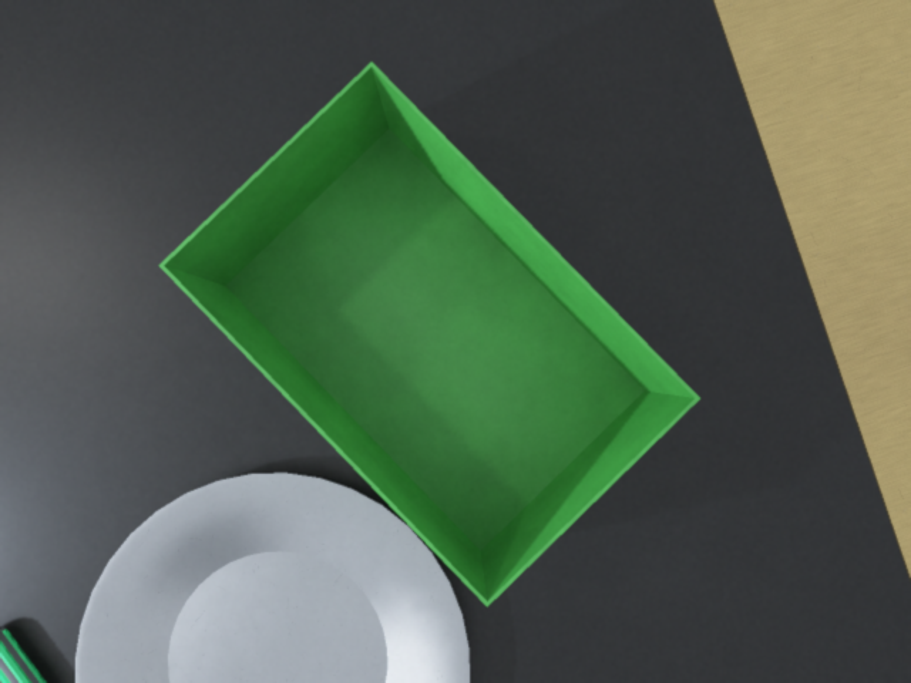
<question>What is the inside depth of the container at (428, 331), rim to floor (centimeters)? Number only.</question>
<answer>10.1</answer>
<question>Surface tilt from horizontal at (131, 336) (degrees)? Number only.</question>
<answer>0</answer>
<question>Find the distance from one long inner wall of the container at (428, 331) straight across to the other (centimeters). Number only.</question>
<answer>13.9</answer>
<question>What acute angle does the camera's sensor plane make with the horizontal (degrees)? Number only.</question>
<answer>2</answer>
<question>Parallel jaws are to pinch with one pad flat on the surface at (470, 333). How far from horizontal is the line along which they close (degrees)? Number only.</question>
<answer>90</answer>
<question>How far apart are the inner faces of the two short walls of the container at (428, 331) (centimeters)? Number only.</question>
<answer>22.3</answer>
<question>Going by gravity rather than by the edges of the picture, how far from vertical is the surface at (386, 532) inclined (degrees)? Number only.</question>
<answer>74</answer>
